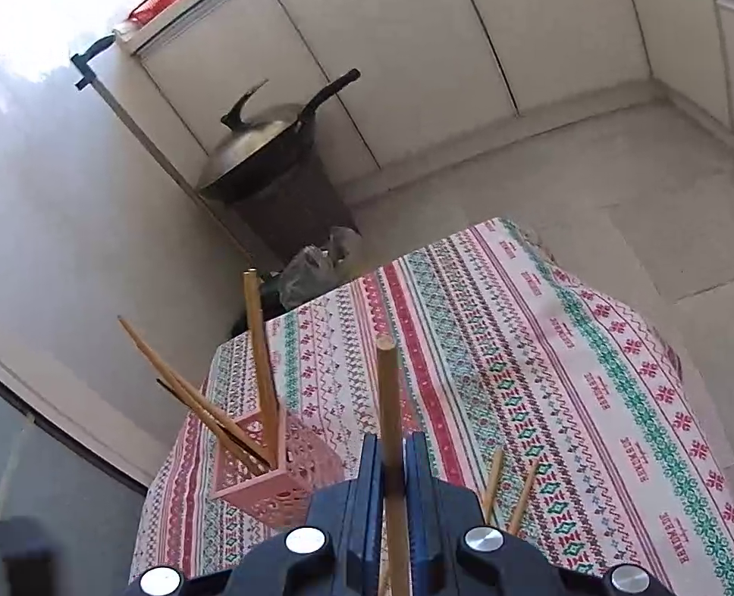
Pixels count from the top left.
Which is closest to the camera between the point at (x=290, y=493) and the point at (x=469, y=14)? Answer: Between the point at (x=290, y=493) and the point at (x=469, y=14), the lens is nearest to the point at (x=290, y=493).
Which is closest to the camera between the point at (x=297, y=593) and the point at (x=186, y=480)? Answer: Between the point at (x=297, y=593) and the point at (x=186, y=480), the lens is nearest to the point at (x=297, y=593).
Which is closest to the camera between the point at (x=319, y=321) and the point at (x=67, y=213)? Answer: Between the point at (x=319, y=321) and the point at (x=67, y=213), the lens is nearest to the point at (x=319, y=321).
